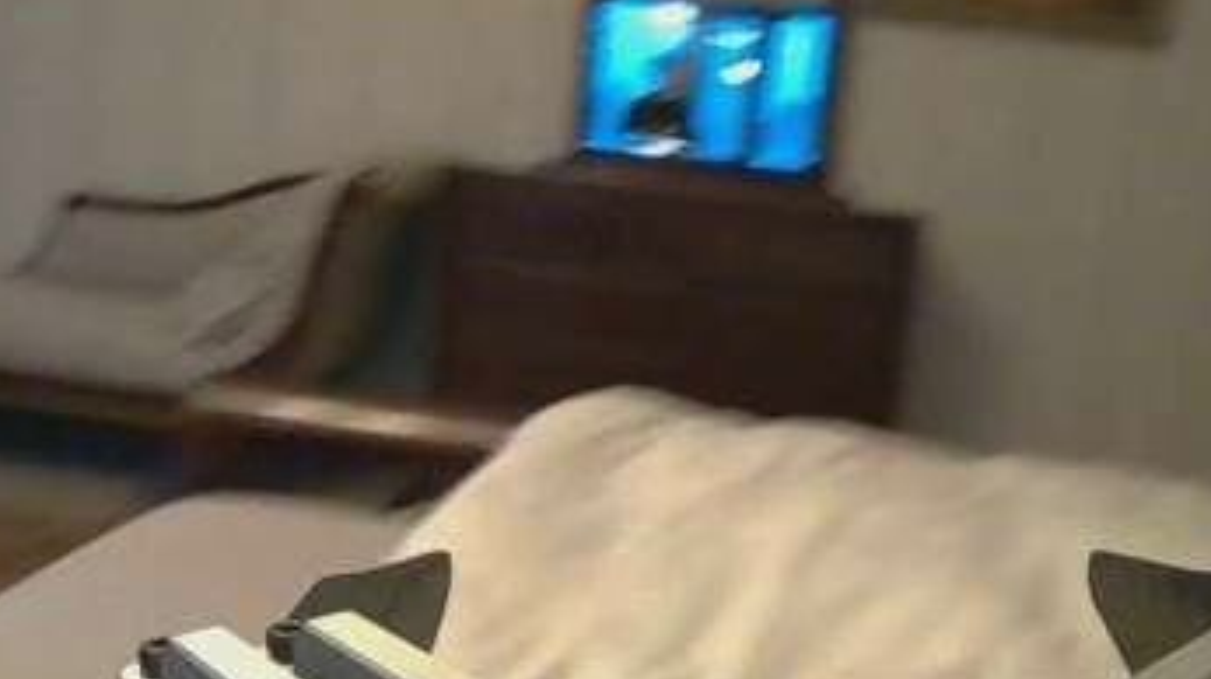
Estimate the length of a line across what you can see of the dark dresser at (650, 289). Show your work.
Physical size: about 112.2 cm
Edges: (443, 282), (912, 300)
Size in the image = sqrt((912 - 443)^2 + (300 - 282)^2) = 469 px
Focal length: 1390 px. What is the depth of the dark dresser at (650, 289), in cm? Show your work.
Depth = focal length * physical size / size in the image = 1390 * 112.2 / 469 = 332.5 cm
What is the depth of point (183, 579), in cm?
151.0
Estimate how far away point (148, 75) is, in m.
3.862
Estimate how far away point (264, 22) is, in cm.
383.0
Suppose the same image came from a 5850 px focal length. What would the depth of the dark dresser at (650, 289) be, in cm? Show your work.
Depth = focal length * physical size / size in the image = 5850 * 112.2 / 469 = 1399.5 cm
